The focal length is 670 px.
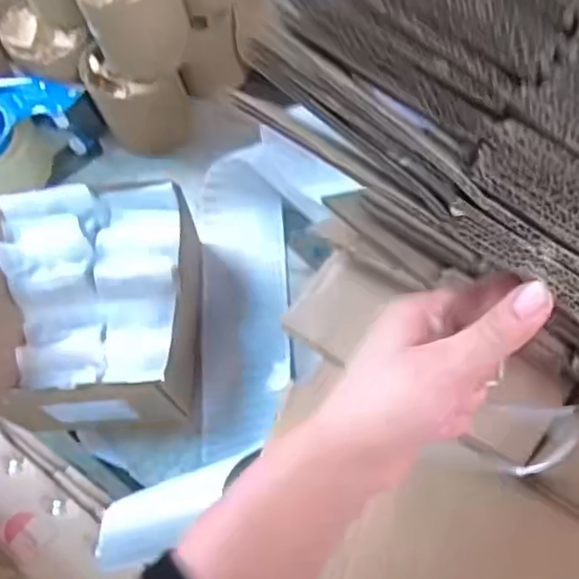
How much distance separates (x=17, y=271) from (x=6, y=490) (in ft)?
0.902

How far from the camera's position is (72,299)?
2.049 feet

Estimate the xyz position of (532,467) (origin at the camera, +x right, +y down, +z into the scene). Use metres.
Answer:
(0.166, 0.122, 0.422)

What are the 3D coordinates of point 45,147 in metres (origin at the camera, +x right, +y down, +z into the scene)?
(-0.241, -0.135, 0.755)

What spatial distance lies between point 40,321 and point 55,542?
262mm

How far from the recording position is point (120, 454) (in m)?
0.597

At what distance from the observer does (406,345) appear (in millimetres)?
298

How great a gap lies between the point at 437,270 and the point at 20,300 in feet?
1.222

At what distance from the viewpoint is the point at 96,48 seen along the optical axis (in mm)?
710

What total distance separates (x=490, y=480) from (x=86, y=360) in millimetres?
375

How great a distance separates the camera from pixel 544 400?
0.431 meters

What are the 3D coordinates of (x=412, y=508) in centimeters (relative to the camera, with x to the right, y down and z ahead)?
(8.4, 14.9, 42.5)

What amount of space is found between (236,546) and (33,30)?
0.638 meters

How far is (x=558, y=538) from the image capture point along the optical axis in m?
0.405

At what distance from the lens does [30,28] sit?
0.753 metres

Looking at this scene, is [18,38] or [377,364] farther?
[18,38]

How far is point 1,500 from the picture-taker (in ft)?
2.434

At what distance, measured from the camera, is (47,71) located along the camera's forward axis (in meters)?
0.751

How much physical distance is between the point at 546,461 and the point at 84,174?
55.8cm
